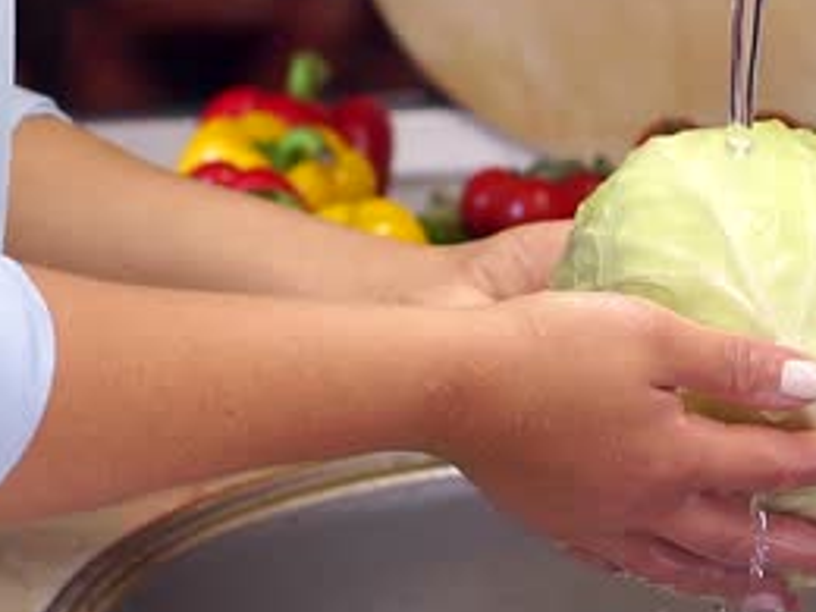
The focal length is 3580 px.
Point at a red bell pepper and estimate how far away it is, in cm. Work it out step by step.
Pixel: (315, 111)
Endpoints: (227, 89), (393, 139)
Apparent size = √((393 - 227)² + (139 - 89)²) = 173 px
Real size ≈ 9.4 cm
Distance = focal length × real size / apparent size = 3580 × 9.4 / 173 = 194.5 cm
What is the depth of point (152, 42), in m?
1.954
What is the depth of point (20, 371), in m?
1.117
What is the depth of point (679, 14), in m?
1.920
